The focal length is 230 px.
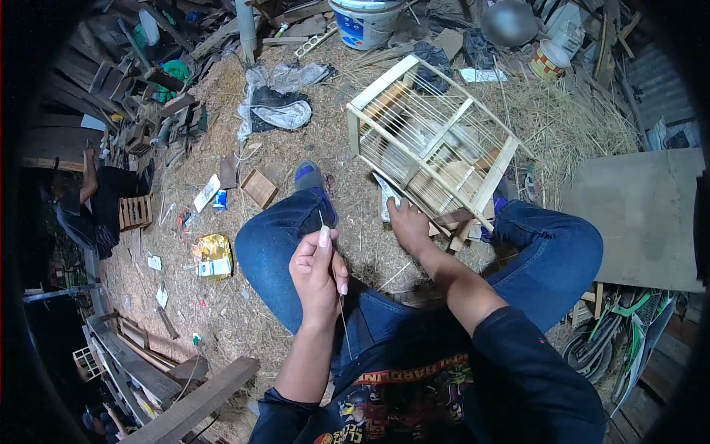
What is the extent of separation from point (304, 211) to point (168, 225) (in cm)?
113.7

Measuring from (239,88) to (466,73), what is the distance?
105.4 centimetres

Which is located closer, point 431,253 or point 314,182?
point 431,253

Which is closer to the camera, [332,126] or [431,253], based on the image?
[431,253]

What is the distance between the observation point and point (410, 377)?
11.87 inches

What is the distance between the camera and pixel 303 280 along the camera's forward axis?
0.939 ft

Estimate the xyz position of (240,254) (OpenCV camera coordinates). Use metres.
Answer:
(-0.232, 0.049, 0.384)

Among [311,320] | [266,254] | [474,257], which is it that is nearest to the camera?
[311,320]

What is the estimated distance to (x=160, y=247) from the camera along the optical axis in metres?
1.04

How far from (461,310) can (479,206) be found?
0.18 meters

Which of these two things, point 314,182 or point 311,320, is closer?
point 311,320

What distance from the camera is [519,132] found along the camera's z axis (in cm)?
73.7

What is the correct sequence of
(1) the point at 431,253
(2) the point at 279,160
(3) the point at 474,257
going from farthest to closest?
(2) the point at 279,160
(3) the point at 474,257
(1) the point at 431,253

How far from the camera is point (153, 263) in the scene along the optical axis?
1.07 meters

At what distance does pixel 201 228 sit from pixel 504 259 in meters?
1.43

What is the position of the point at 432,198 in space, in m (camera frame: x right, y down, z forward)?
(0.175, -0.078, 0.565)

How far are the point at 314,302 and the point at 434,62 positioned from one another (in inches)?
38.49

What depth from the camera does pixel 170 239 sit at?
3.361ft

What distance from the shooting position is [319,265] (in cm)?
28.3

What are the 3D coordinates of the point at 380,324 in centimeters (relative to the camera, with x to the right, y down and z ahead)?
(3.5, 20.1, 44.8)

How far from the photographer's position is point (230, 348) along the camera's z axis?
0.94 meters

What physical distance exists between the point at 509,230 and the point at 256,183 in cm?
97.3

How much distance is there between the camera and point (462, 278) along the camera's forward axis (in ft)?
1.22
